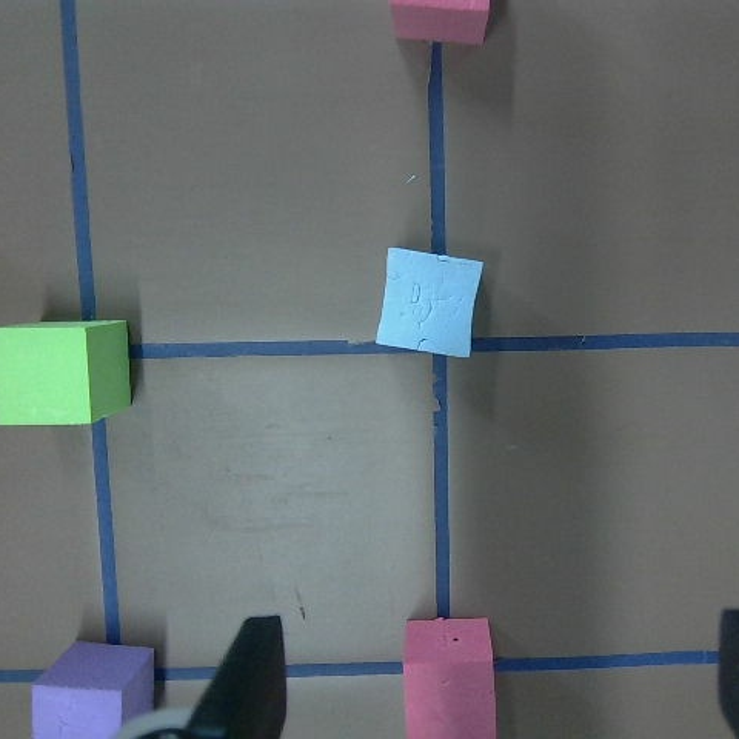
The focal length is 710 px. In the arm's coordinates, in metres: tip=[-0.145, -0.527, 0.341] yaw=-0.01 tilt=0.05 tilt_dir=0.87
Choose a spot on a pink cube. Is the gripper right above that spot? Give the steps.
Pink cube: pixel (431, 26)
Spot straight below the gripper: (448, 416)
Error right in the picture ≈ -0.006 m
Error up in the picture ≈ 0.252 m
Picture right, in the arm's axes = (cos(yaw), sin(yaw)) = (cos(-0.01), sin(-0.01)) = (1.000, -0.010)
Picture up, in the arm's axes = (-sin(yaw), cos(yaw)) = (0.010, 1.000)
Move = error right · picture right + error up · picture up = -0.006 · (1.000, -0.010) + 0.252 · (0.010, 1.000) = (-0.003, 0.252) m
New position = tip + move = (-0.145, -0.527) + (-0.003, 0.252) = (-0.148, -0.275) m
Distance to move = √((-0.003)² + 0.252²) = 0.252 m
Lined up (within 0.02 m)? 0.252 ≥ 0.02, so no
